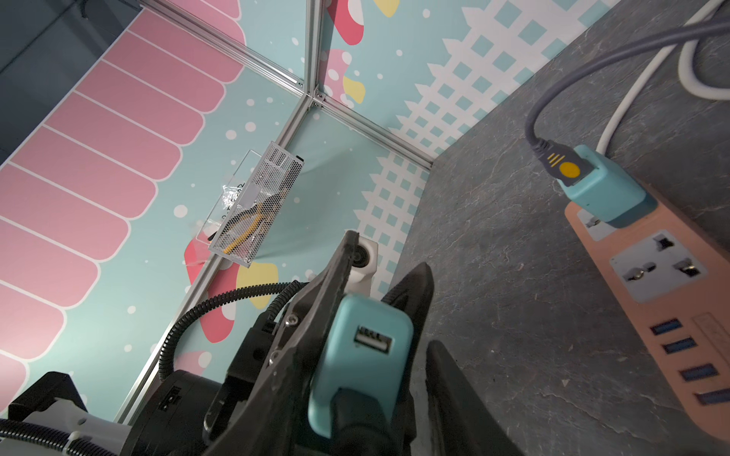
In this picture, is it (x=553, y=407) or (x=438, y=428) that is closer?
(x=438, y=428)

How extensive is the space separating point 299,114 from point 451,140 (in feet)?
1.428

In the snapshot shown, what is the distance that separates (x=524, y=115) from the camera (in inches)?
16.06

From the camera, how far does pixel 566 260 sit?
0.777 ft

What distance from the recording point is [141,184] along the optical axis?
0.634 metres

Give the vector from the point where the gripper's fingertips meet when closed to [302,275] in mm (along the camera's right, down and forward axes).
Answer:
(-151, 84, 582)

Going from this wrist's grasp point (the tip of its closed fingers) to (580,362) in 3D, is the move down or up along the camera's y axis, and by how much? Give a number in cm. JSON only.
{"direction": "down", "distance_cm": 4.9}

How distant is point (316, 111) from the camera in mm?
774

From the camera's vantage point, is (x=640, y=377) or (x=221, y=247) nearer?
(x=640, y=377)

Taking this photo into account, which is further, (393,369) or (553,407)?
(553,407)

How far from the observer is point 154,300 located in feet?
1.949

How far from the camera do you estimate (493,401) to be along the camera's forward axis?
0.243 m

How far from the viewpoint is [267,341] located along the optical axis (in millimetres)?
140

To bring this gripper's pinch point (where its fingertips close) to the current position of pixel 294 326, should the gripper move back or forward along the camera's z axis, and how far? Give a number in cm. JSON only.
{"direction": "forward", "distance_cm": 3.3}

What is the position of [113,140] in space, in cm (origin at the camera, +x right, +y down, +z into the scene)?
(-61.6, -18.8, 63.8)

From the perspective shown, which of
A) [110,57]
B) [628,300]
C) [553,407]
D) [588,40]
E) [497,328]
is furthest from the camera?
[110,57]

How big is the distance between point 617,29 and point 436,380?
17.81 inches

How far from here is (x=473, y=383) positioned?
10.73 inches

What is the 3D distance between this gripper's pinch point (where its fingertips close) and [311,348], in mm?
20

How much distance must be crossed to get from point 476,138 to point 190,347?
774 millimetres

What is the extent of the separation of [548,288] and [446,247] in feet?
0.715

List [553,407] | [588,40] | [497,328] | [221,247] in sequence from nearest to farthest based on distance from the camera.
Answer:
[553,407] → [497,328] → [588,40] → [221,247]

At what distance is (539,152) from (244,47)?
32.94 inches

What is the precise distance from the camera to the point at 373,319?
0.083 metres

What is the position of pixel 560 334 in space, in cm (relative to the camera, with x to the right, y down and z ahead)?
(16.9, 8.8, 21.3)

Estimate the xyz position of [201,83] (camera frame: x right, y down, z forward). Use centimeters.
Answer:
(-43.9, -35.8, 71.1)

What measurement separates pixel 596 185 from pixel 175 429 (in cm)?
29.7
